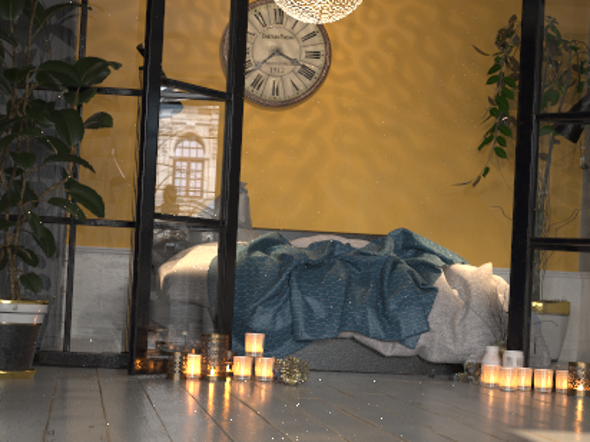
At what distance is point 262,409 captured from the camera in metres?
4.01

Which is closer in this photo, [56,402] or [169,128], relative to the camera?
[56,402]

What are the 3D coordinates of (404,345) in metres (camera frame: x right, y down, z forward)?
(0.52, 0.59, 6.05)

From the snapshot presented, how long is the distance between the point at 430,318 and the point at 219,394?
1.81 m

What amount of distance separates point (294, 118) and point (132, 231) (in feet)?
9.92

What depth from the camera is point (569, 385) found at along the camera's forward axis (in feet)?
17.7

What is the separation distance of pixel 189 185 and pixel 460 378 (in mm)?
1596

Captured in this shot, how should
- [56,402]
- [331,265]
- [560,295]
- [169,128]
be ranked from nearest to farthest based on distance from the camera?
[56,402] → [169,128] → [560,295] → [331,265]

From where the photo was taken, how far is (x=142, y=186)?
5066 millimetres

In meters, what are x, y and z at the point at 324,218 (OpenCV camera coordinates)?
(0.19, -0.02, 8.36)

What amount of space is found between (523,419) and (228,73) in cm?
213

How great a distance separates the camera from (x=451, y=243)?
8506mm

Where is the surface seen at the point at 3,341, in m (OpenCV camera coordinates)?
(-1.09, 0.45, 4.64)

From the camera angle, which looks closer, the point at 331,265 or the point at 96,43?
the point at 96,43

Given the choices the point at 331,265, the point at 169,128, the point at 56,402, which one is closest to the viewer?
the point at 56,402

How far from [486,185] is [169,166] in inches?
149

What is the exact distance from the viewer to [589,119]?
5650 millimetres

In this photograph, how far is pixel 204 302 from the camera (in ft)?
17.7

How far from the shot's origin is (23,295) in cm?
542

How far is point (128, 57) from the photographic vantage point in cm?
554

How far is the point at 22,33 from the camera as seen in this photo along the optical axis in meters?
5.47

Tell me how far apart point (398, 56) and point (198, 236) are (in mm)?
3504
